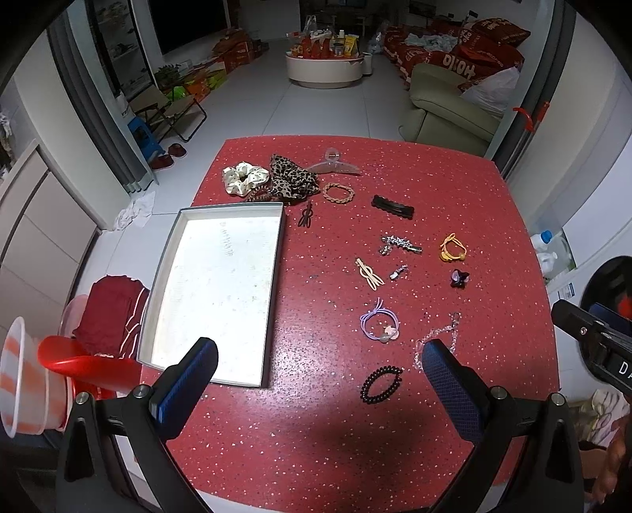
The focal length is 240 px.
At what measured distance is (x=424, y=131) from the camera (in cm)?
103.3

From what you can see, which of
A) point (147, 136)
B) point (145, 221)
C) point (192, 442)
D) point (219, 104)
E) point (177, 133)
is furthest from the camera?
point (219, 104)

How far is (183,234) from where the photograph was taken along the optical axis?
41.5 centimetres

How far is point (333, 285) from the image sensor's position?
0.366 metres

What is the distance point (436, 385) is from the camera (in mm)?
90

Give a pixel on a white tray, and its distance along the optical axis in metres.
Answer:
(174, 253), 0.394 metres

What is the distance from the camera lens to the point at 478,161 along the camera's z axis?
0.518m

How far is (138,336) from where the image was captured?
56.9 cm

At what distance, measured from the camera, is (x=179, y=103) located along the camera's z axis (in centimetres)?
144.5

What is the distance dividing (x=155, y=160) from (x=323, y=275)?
1788mm

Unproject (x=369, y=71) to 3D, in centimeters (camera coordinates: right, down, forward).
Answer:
(58.7, -229.9, 208.7)

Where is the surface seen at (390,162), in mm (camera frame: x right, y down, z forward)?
(164, -244, 500)

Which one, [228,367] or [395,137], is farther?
[395,137]

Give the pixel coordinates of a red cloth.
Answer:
(107, 316)

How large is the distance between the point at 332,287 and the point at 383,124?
5.633ft

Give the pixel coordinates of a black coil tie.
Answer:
[381,384]

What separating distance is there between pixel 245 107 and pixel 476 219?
7.058 ft

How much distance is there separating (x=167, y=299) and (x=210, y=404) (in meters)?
0.190

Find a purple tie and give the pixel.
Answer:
(379, 326)

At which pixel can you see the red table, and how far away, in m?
(454, 190), 0.464 m

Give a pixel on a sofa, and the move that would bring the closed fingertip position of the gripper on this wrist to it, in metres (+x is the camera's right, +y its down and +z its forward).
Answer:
(450,111), offset (0.620, -0.778, 0.705)

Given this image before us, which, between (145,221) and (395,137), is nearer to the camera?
(145,221)

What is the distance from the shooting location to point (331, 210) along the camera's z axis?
0.433 metres
